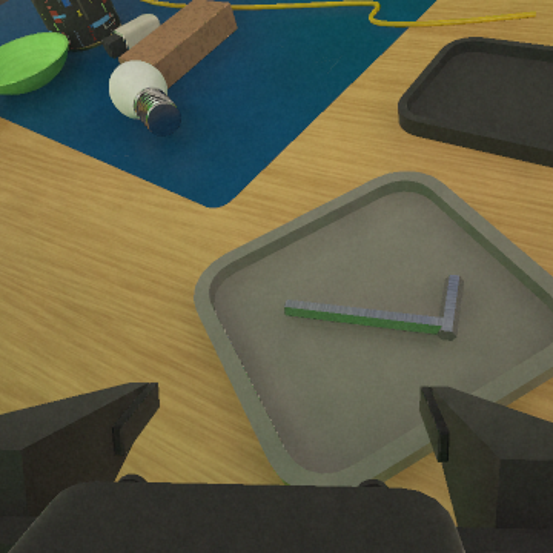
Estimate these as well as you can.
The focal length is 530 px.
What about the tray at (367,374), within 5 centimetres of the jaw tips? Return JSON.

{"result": false}

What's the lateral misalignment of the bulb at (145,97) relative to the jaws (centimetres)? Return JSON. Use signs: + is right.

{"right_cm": -12}

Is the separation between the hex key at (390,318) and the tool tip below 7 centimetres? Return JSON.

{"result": false}

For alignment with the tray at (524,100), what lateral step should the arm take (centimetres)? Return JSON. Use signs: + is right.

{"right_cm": 13}

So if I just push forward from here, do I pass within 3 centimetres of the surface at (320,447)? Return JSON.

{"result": false}

